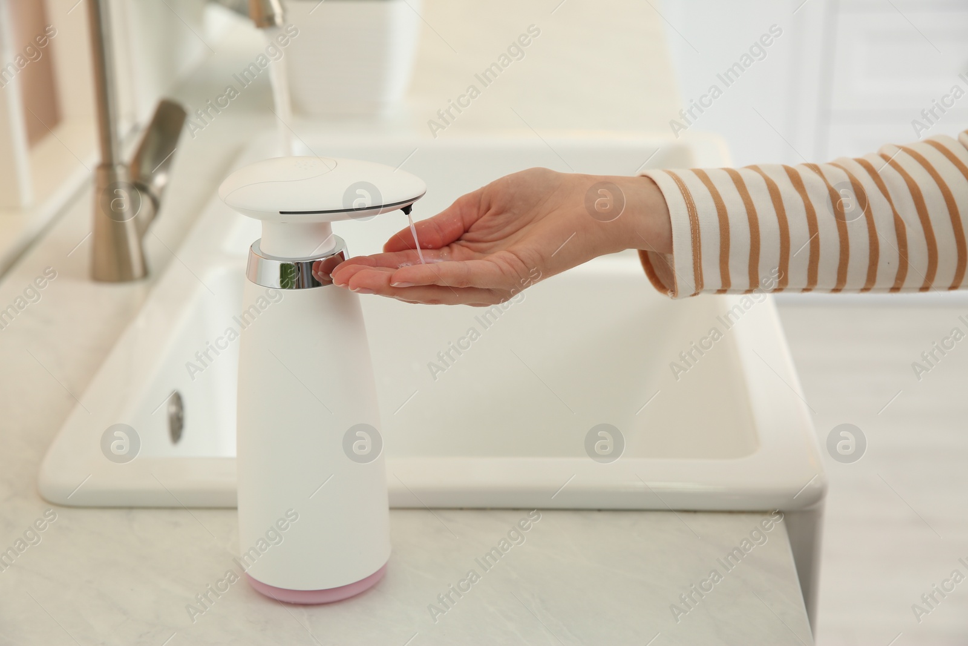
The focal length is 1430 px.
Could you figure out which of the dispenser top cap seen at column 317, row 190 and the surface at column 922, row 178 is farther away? surface at column 922, row 178
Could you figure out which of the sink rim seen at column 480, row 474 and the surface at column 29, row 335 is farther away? surface at column 29, row 335
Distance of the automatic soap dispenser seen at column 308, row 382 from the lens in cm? 82.1
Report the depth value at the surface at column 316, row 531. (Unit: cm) 84.2
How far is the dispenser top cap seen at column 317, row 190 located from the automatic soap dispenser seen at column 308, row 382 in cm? 11.1
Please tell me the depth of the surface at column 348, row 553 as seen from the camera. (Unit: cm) 85.1
